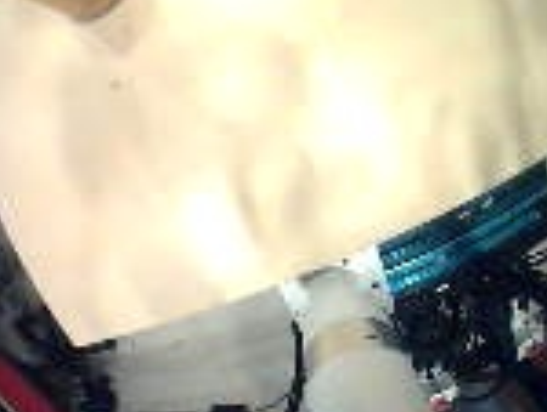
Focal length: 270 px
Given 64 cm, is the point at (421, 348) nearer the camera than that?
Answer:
yes
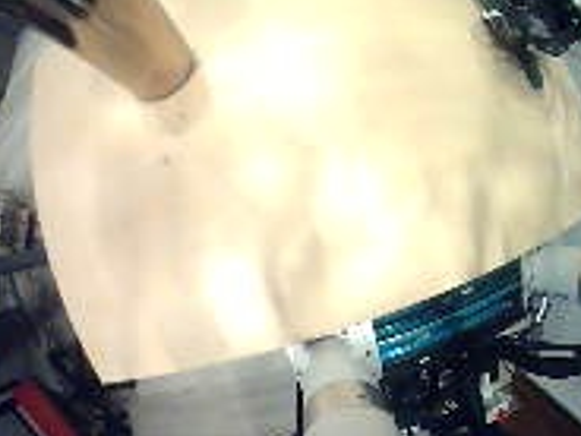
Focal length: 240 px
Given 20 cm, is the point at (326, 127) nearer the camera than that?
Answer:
no
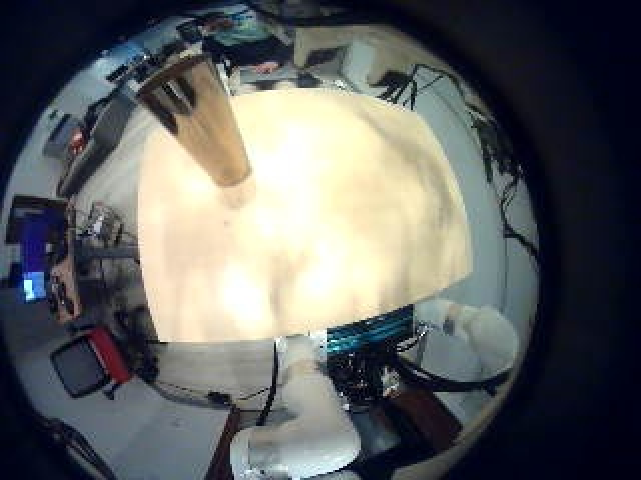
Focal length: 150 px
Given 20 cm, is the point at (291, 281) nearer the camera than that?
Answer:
no
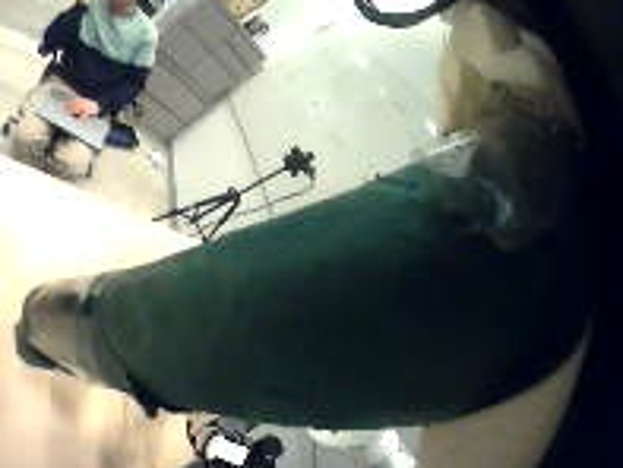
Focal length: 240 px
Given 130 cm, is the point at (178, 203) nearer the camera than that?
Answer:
no
